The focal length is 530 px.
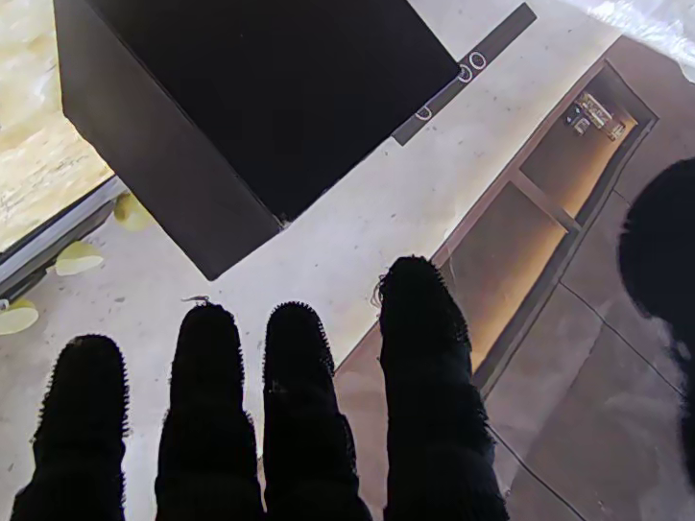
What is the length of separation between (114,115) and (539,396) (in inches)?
22.59

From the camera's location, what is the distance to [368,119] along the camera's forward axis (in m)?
0.248

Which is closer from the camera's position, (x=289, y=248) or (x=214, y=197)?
(x=214, y=197)

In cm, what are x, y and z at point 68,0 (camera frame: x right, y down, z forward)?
(-11.8, -11.0, 21.5)

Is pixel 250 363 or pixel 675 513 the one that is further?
pixel 675 513

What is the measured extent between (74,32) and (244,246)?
12.5cm

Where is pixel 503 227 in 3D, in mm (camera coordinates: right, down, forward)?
(211, -45, 714)

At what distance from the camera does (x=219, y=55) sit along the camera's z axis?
0.723ft

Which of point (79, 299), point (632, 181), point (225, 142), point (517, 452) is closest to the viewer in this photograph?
point (225, 142)

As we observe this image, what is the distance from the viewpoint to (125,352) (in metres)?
0.529

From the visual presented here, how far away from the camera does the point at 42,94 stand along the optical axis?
11.58 inches

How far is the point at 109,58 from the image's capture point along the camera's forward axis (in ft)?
0.736

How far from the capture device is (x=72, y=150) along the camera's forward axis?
15.66 inches

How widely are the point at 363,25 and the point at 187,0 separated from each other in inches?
3.38

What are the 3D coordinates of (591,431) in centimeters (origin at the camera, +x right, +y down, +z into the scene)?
(29.9, 20.9, 65.4)

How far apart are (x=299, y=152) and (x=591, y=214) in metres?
0.665

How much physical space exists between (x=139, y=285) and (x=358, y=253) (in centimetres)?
24.7

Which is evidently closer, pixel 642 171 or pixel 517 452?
pixel 517 452

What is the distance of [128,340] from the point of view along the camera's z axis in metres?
0.533

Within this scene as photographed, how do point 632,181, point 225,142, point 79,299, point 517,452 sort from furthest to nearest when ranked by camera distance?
1. point 632,181
2. point 517,452
3. point 79,299
4. point 225,142

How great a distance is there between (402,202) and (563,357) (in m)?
0.284

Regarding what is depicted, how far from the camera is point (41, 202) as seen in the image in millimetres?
450

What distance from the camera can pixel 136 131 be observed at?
259mm
